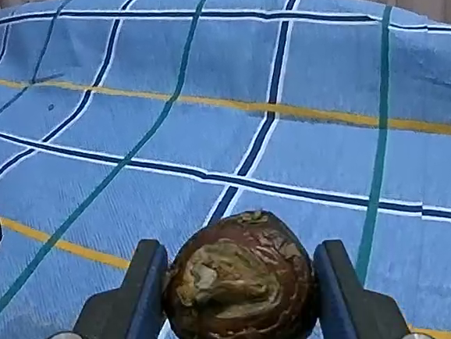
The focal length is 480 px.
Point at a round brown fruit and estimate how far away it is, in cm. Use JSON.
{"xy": [241, 299], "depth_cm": 10.1}
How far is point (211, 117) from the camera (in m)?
0.334
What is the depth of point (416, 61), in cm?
30.6
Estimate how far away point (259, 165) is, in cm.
28.4
